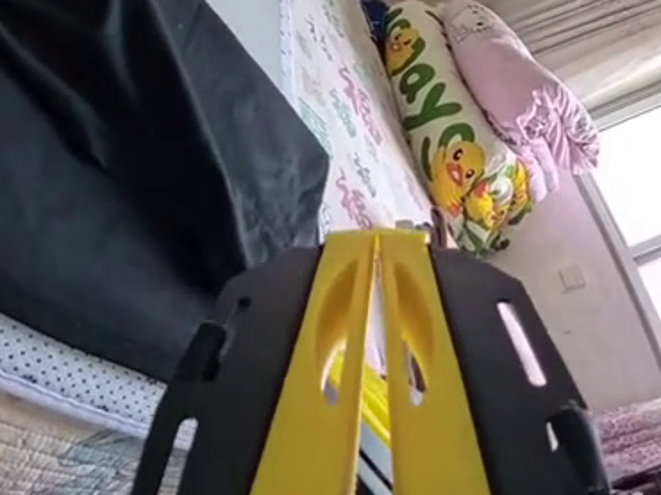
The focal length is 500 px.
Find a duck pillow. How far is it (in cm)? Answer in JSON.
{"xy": [463, 161], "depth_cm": 147.8}
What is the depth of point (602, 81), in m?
2.032
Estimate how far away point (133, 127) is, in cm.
30.1
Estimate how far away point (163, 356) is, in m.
0.285
